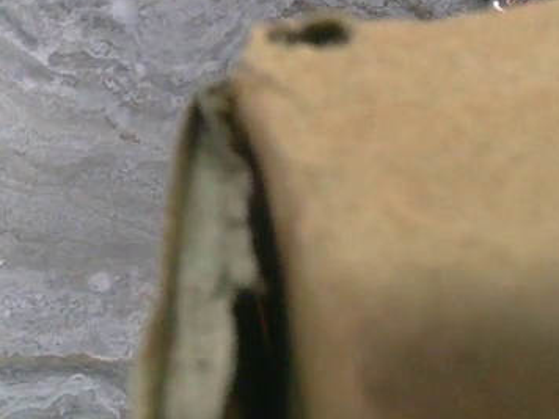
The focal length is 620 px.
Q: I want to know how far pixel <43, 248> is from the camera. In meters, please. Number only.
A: 0.312
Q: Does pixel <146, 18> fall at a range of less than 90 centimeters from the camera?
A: yes
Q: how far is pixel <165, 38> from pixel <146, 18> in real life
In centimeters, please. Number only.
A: 2.0
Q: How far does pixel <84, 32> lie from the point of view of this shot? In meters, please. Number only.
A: 0.366
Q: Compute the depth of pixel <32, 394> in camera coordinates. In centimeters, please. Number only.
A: 28.5
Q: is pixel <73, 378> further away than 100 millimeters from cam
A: yes
